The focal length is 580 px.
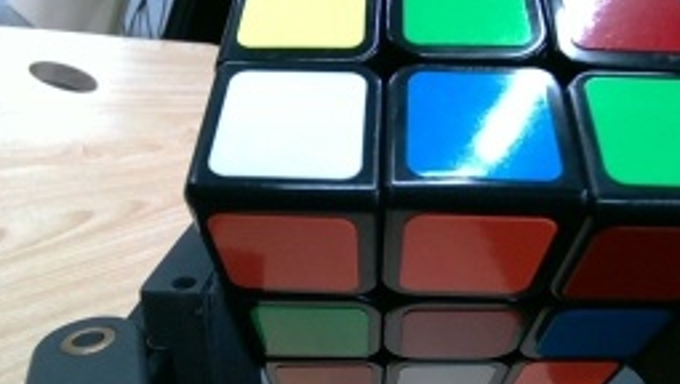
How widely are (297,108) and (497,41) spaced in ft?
0.09

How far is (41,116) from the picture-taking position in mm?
414

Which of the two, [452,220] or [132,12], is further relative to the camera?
[132,12]

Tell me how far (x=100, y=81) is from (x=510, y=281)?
1.600 feet

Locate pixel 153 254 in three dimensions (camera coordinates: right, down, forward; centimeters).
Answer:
(-10.6, 3.6, 33.7)

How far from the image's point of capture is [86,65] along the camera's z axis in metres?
0.51

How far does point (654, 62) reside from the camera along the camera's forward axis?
0.07m

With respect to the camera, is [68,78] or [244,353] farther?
[68,78]

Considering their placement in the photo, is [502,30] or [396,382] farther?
[396,382]

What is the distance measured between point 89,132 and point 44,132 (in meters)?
0.03

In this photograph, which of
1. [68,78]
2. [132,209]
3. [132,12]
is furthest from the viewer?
[132,12]

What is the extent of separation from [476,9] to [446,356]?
0.05 metres

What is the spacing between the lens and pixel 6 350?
0.809ft

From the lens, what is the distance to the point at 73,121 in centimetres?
42.5

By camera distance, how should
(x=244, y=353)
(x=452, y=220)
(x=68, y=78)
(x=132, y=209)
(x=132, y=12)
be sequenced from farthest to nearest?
(x=132, y=12) > (x=68, y=78) > (x=132, y=209) > (x=244, y=353) > (x=452, y=220)

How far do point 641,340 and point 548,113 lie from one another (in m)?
0.04

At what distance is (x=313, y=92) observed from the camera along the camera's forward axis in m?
0.07

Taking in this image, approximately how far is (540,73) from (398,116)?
1.8 centimetres

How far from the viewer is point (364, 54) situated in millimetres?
71

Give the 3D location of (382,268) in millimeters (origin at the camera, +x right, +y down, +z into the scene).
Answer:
(6, 10, 73)

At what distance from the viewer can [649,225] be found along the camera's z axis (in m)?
0.06

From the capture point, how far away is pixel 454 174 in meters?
0.06

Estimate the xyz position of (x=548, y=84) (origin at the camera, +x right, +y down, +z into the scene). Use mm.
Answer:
(25, -13, 68)
